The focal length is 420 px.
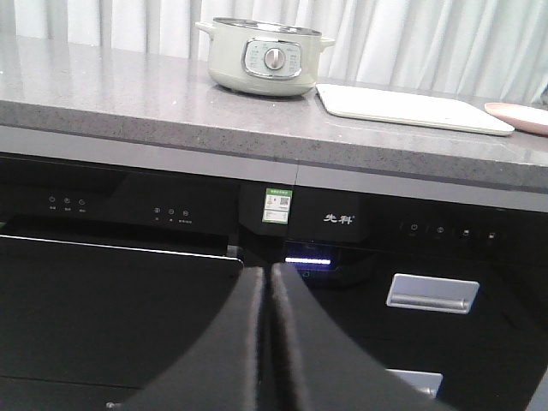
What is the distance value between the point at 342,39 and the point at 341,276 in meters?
0.721

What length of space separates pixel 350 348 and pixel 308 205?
2.165 feet

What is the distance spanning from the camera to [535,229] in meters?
0.754

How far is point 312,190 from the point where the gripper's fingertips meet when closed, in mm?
607

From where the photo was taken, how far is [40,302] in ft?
2.602

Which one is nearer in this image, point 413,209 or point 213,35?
point 413,209

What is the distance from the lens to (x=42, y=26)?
121.2cm

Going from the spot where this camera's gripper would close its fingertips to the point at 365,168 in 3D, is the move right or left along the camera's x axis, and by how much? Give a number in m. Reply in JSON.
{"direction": "right", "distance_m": 0.165}

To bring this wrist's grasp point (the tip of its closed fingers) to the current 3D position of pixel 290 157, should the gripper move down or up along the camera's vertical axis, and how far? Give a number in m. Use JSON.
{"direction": "up", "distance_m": 0.078}

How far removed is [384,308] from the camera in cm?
82.4

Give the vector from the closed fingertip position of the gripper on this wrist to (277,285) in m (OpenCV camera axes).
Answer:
(0.003, -0.006, -0.017)

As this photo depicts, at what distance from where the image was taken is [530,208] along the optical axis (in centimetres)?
73.6

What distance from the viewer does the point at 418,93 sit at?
3.900ft

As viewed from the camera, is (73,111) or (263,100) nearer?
(73,111)

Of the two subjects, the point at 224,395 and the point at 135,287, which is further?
the point at 135,287

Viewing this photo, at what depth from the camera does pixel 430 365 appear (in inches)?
34.77

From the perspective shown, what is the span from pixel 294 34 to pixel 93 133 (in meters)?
0.420

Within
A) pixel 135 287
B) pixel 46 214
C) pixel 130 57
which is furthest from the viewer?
pixel 130 57

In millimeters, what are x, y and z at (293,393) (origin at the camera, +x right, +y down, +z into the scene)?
(5, 34, 71)

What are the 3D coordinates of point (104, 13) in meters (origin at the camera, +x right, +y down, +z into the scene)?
(-0.448, -0.493, 1.207)

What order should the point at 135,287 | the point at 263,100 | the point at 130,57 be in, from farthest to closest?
the point at 130,57, the point at 263,100, the point at 135,287

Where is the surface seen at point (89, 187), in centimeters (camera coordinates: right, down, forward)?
(-29.1, -0.1, 71.2)

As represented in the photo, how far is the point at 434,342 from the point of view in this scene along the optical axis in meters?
0.858

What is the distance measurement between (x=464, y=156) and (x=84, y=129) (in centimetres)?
60.5

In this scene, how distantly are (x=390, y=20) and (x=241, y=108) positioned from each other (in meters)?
0.644

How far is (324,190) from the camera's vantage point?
722 millimetres

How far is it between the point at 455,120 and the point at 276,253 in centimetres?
46.9
